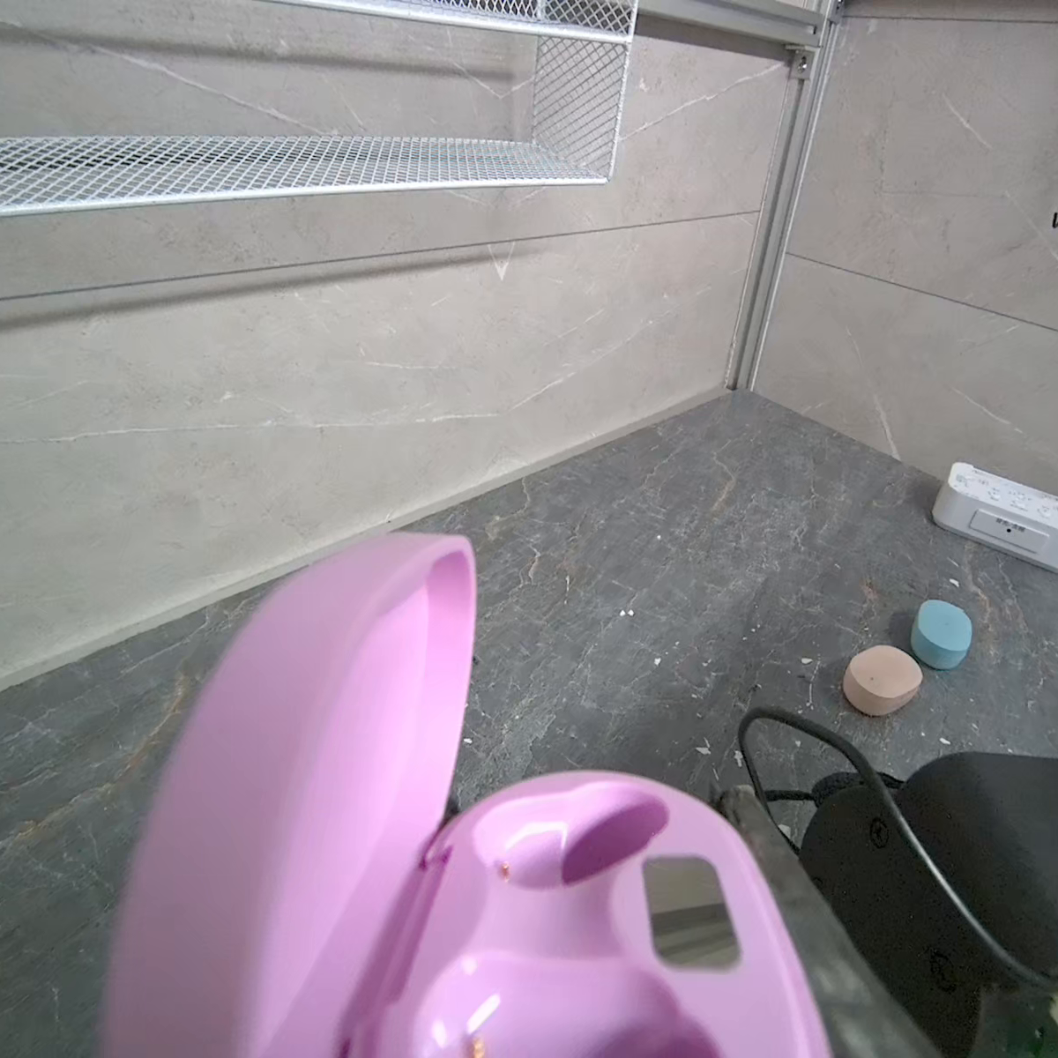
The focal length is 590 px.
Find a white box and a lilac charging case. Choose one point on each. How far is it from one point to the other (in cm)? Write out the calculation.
White box: pixel (988, 509), depth ~ 61.9 cm
Lilac charging case: pixel (495, 931), depth ~ 5.9 cm
Difference across the image ~ 42.2 cm
Depth difference = 61.9 - 5.9 = 56.0 cm
Distance = sqrt(difference across the image**2 + depth difference**2) = sqrt(42.2**2 + 56.0**2) = 70.1 cm
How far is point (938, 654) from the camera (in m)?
0.47
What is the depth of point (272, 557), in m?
0.52
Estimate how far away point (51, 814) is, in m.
0.33
